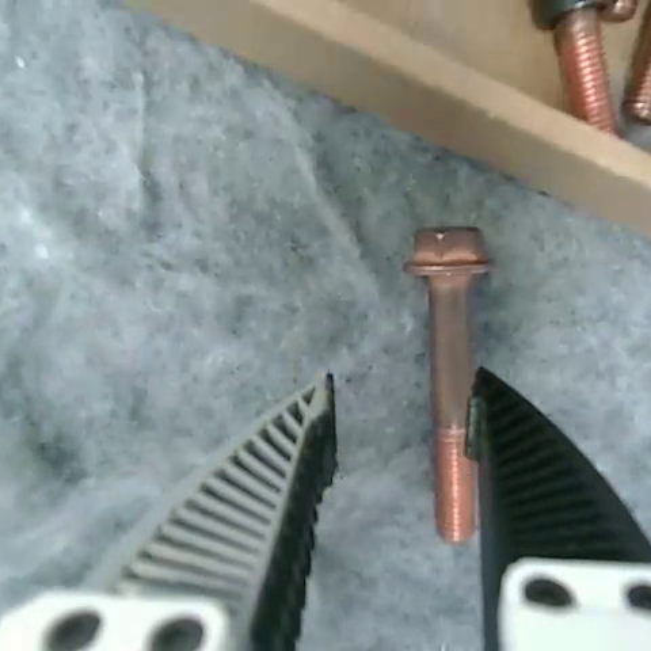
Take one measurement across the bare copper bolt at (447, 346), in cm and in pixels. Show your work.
True span: about 7.4 cm
Edges: (447, 227), (447, 541)
Apparent span = 541 - 227 = 314 px
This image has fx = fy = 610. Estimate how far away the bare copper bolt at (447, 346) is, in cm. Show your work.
Distance = focal length * true span / apparent span = 610 * 7.4 / 314 = 14.4 cm
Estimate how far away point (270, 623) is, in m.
0.082
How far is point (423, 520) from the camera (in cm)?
15.2
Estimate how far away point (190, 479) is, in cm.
10.0
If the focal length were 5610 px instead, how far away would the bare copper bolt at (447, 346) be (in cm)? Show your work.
Distance = focal length * true span / apparent span = 5610 * 7.4 / 314 = 132.2 cm
